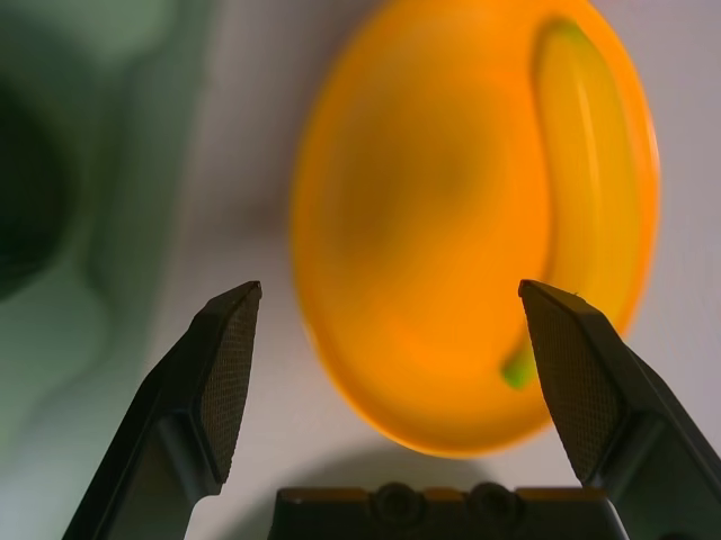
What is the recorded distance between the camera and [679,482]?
69 mm

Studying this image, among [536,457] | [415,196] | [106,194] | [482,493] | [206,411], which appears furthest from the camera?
[536,457]

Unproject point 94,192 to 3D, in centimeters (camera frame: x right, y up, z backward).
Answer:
(-8.4, 2.5, -14.2)

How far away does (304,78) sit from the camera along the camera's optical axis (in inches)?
6.55

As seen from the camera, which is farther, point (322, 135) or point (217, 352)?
point (322, 135)

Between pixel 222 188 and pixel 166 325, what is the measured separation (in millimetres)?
53

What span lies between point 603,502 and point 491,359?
16.1 centimetres

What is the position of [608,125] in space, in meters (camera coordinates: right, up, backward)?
(0.125, 0.071, -0.216)

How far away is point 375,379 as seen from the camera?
189mm

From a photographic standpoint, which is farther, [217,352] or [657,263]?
[657,263]

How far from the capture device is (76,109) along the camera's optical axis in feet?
0.448

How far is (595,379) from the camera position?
0.286 feet

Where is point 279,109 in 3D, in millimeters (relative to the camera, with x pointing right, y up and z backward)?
(-28, 59, -164)

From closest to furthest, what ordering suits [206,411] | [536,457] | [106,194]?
[206,411], [106,194], [536,457]

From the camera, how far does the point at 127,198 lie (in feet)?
0.480

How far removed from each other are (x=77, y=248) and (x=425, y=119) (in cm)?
13.8

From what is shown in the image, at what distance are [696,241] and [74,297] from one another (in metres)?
0.339

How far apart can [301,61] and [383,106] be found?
36 mm

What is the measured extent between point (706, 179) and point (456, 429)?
22.7 cm

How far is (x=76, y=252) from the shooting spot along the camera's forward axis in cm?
14.2

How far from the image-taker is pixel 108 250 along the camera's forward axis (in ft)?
0.478

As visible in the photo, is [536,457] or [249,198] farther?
[536,457]

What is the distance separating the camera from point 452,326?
20.6 centimetres
